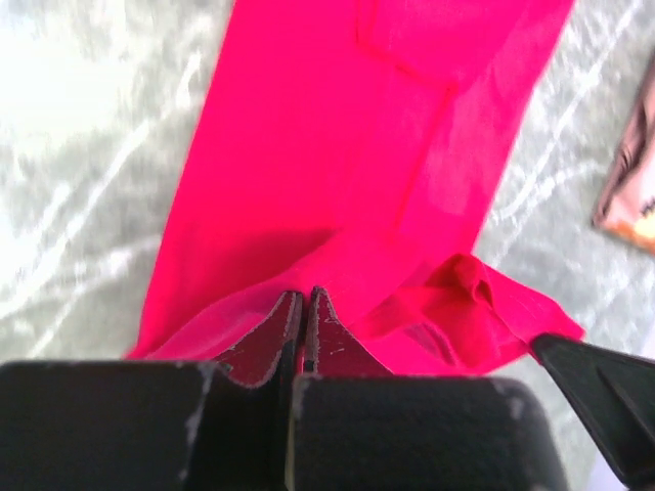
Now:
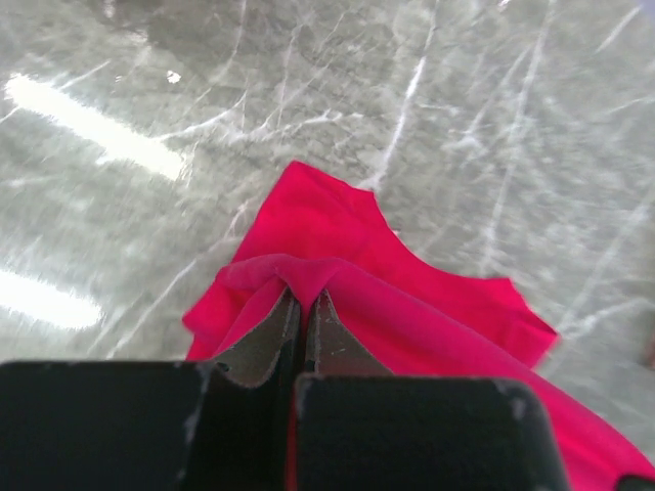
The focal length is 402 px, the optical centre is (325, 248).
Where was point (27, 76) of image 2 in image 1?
out of view
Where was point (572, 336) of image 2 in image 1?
[534, 201]
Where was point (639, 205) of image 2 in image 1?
[593, 65]
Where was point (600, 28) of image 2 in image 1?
out of view
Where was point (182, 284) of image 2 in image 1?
[137, 159]
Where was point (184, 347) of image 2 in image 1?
[150, 232]
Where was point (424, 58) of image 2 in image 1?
out of view
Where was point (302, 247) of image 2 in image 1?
[270, 108]
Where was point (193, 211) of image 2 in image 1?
[137, 67]
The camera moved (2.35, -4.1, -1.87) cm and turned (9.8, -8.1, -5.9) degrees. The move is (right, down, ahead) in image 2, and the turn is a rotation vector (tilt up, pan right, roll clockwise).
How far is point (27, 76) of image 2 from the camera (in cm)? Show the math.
In image 1: out of view, so can't triangulate
Depth by eye ≈ 21.0 cm
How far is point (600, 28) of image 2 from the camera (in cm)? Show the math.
In image 1: out of view, so can't triangulate
Depth by eye ≈ 34.1 cm
